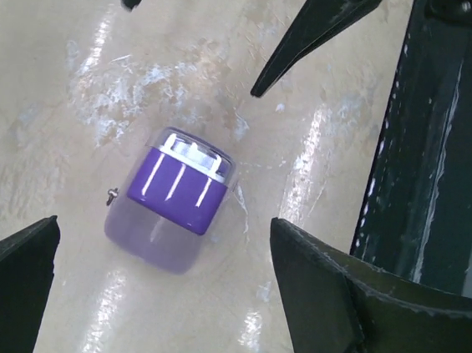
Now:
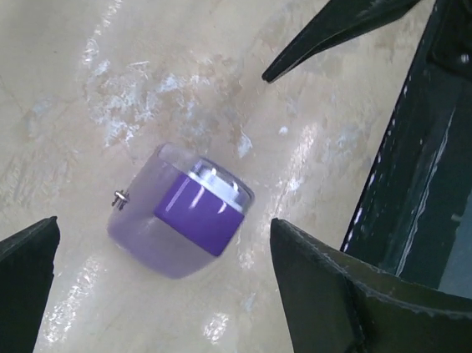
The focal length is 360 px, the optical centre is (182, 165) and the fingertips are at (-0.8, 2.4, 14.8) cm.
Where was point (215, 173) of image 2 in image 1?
[195, 148]
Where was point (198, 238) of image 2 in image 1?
[183, 219]
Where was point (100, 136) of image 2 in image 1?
[90, 137]
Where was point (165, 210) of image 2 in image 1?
[142, 192]
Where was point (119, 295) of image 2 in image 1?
[127, 298]
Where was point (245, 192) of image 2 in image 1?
[227, 162]
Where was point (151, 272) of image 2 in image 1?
[158, 271]
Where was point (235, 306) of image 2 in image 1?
[251, 298]
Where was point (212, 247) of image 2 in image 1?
[197, 225]
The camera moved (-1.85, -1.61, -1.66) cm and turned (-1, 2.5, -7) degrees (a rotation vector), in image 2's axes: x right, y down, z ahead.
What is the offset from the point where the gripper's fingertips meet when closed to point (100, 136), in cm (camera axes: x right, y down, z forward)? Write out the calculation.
In image 1: (90, 137)
Lens distortion: small
With the camera's turn undone = (90, 137) rotated by (1, -2.5, 7) degrees = (77, 118)
Disparity in x = 77 - 100 = -23 px
Pixels from centre = 77 - 182 = -105 px
Depth = (focal length · move right - pixels from centre · move ahead) / disparity = (360 · (-1.85) - (-105) · (-1.66)) / (-23) = (-666 - 174.3) / (-23) = -840.3 / (-23) = 36.5 cm
Right of the camera = (x - centre x) · depth / focal length = (100 - 182) · 36.5 / 360 = -8.3 cm
Down from the camera = (y - centre y) · depth / focal length = (136 - 165) · 36.5 / 360 = -2.9 cm
Offset = (right, down, depth) - fingertips = (-8.3, -2.9, 36.5) - (-0.8, 2.4, 14.8) = (-7.5, -5.3, 21.7) cm
Would closing now pinch that exact spot? no
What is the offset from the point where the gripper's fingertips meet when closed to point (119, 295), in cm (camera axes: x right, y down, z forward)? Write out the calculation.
In image 1: (127, 298)
Lens distortion: small
With the camera's turn undone = (127, 298) rotated by (1, -2.5, 7) degrees = (96, 283)
Disparity in x = 96 - 119 = -23 px
Pixels from centre = 96 - 182 = -86 px
Depth = (focal length · move right - pixels from centre · move ahead) / disparity = (360 · (-1.85) - (-86) · (-1.66)) / (-23) = (-666 - 142.76) / (-23) = -808.76 / (-23) = 35.2 cm
Right of the camera = (x - centre x) · depth / focal length = (119 - 182) · 35.2 / 360 = -6.2 cm
Down from the camera = (y - centre y) · depth / focal length = (295 - 165) · 35.2 / 360 = 12.7 cm
Offset = (right, down, depth) - fingertips = (-6.2, 12.7, 35.2) - (-0.8, 2.4, 14.8) = (-5.4, 10.3, 20.4) cm
Would closing now pinch that exact spot? no
